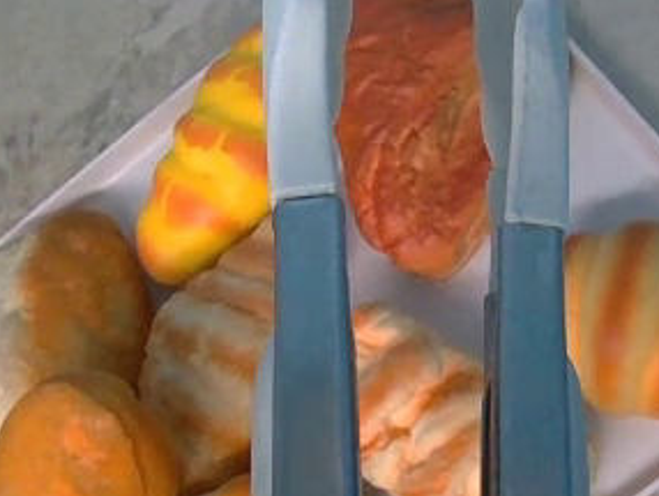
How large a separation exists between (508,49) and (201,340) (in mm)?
263

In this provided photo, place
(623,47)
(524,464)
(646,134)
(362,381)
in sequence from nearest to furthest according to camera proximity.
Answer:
(524,464) → (362,381) → (646,134) → (623,47)

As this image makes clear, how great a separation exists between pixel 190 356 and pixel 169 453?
0.182 feet

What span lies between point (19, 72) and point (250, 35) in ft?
0.522

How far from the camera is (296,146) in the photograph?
9.6 centimetres

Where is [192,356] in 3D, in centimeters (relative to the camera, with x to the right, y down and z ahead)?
(-5.2, 4.2, 34.9)

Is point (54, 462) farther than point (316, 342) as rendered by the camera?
Yes

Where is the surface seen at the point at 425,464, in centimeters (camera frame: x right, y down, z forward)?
(3.3, 7.4, 30.2)

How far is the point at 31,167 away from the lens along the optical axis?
478mm

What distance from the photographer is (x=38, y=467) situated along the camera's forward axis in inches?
11.28

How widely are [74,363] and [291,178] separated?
11.46 inches

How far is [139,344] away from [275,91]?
0.305 m

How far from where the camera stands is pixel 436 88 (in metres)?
0.349

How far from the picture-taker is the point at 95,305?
0.380 metres

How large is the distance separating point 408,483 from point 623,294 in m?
0.097

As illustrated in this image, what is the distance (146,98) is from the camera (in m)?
0.464

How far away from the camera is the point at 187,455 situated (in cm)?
35.0

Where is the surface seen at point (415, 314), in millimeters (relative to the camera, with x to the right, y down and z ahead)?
(35, 28, 367)

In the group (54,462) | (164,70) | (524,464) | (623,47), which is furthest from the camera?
(164,70)

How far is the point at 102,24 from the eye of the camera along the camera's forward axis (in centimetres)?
49.0

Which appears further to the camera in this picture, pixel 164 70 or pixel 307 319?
pixel 164 70

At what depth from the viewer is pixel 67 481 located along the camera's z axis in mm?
283
